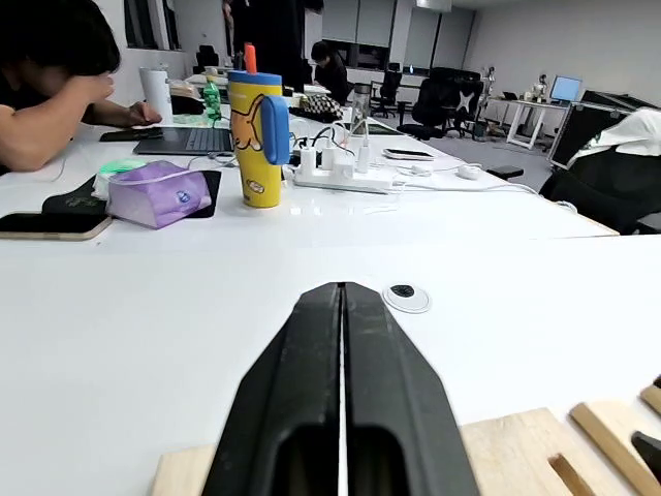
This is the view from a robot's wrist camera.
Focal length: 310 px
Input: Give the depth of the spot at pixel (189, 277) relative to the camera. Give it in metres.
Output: 0.354 m
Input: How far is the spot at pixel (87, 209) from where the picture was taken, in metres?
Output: 0.448 m
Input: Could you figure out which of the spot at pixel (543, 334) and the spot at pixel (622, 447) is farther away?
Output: The spot at pixel (543, 334)
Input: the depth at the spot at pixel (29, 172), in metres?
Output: 0.554 m
